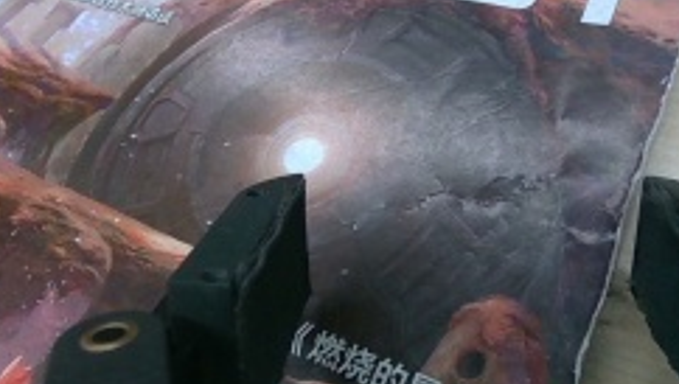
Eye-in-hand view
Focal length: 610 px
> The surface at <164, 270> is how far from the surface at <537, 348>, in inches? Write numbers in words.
Three inches
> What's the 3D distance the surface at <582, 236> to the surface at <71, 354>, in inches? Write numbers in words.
Three inches
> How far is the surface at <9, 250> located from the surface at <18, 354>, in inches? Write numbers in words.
One inch
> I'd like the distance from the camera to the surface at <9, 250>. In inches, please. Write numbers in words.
Six inches
